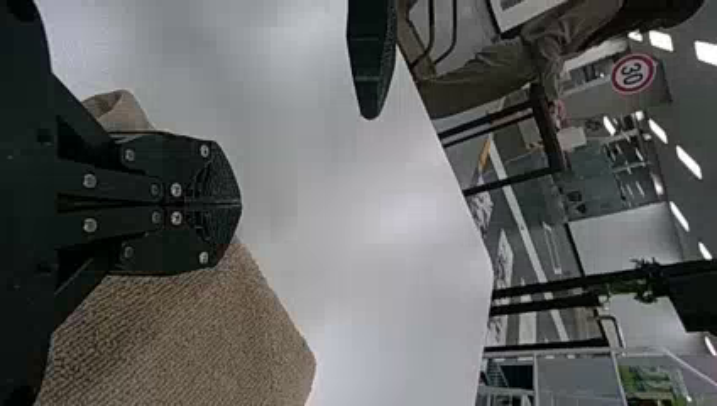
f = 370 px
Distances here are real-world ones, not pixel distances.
The spot at (27,229) and the spot at (508,235) are 494.7 centimetres apart.
Between the spot at (476,290) and the spot at (508,235), the object deeper in the scene is the spot at (508,235).
Measured from the camera, the closer of the spot at (27,229) and the spot at (376,166) is the spot at (27,229).
